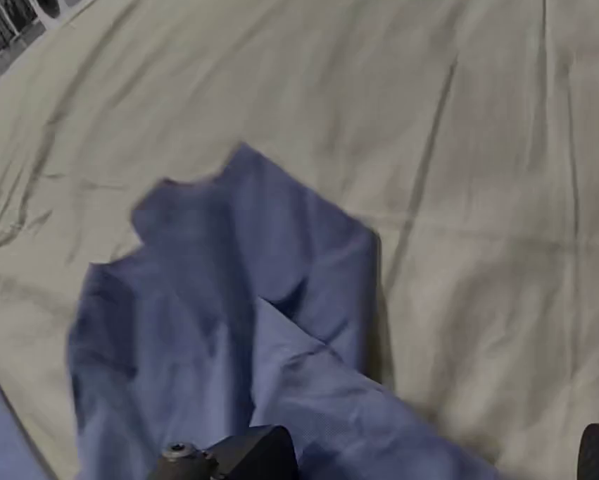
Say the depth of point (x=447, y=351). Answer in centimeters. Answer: About 12.6 centimeters
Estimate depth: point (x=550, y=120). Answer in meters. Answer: About 0.156 meters
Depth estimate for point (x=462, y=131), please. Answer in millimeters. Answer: About 171 millimeters
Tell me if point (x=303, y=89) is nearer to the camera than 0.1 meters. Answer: No
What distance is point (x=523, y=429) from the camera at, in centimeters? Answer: About 10.3 centimeters
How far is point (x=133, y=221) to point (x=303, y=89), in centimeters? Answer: About 12.3 centimeters
